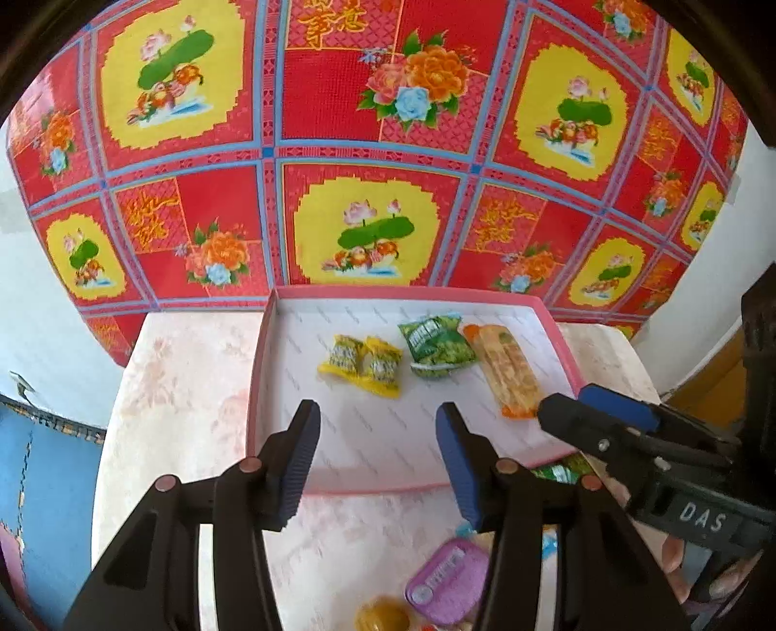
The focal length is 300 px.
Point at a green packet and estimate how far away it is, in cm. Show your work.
Pixel: (434, 346)
Edge pixels: (429, 316), (447, 373)
Apparent size = √((447 − 429)² + (373 − 316)²) = 60 px
Real size ≈ 5.0 cm
Distance from the camera = focal length × real size ÷ apparent size = 300 × 5.0 ÷ 60 = 25.0 cm
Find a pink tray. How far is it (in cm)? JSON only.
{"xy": [256, 389], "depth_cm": 19.5}
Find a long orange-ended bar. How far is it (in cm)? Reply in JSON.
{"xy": [507, 372], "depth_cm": 23.6}
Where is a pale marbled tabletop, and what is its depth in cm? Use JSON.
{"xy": [180, 389], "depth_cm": 20.7}
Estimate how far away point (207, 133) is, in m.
0.14
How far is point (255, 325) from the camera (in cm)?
26.1
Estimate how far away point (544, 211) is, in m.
0.21
